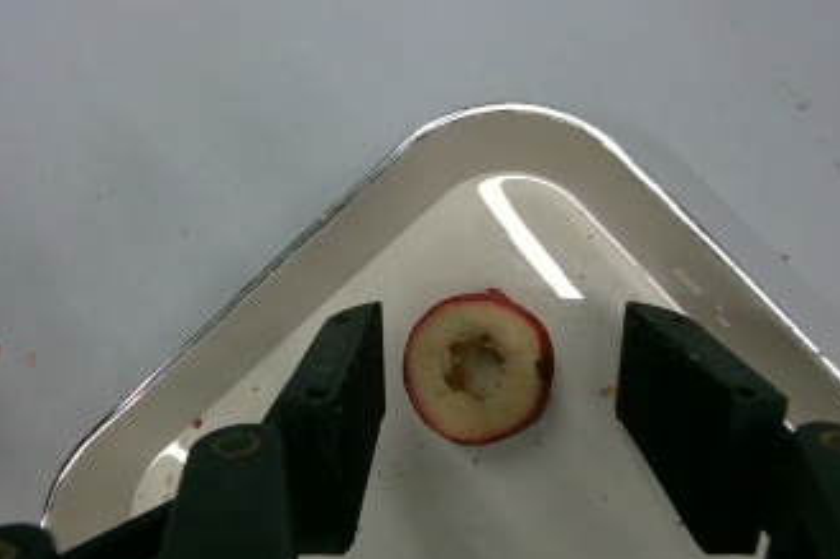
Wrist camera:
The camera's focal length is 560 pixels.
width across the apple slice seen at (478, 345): 28mm.
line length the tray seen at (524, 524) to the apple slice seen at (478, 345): 41mm.
